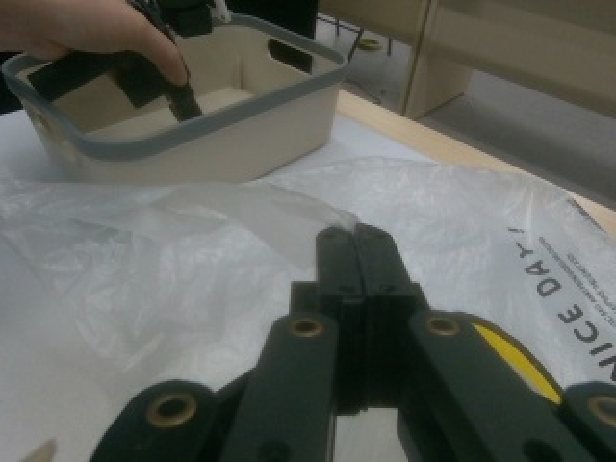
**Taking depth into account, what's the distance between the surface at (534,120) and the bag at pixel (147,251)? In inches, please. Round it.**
Straight line: 89 in.

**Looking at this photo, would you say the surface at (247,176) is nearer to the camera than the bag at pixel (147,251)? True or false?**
false

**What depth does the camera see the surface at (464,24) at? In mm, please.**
I'd estimate 1557 mm.

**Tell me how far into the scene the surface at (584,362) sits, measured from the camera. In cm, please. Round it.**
I'd say 25 cm.

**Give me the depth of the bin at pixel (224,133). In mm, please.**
334 mm or so.

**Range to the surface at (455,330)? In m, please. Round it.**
Around 0.07 m.

